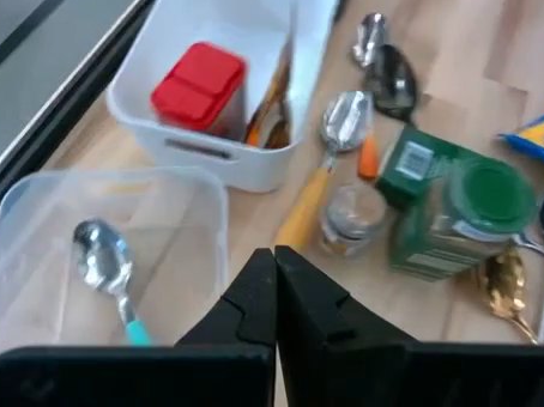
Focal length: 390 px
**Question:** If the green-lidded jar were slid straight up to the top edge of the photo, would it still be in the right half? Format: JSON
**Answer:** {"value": "yes"}

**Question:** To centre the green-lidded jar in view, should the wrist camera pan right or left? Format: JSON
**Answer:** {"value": "right"}

